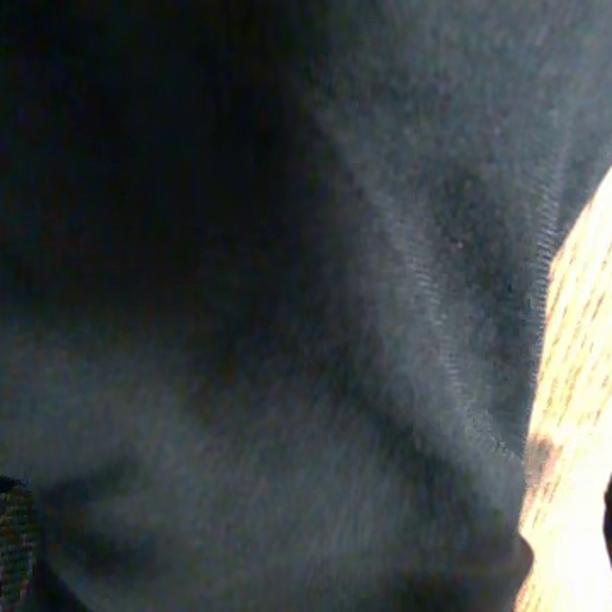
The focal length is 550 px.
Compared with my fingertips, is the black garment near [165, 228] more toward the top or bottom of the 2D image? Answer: top
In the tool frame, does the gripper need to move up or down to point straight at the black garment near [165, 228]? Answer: up
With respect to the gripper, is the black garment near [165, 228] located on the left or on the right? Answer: left
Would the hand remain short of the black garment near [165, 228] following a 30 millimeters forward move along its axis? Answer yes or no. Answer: no
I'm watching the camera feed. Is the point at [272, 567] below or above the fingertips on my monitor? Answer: below
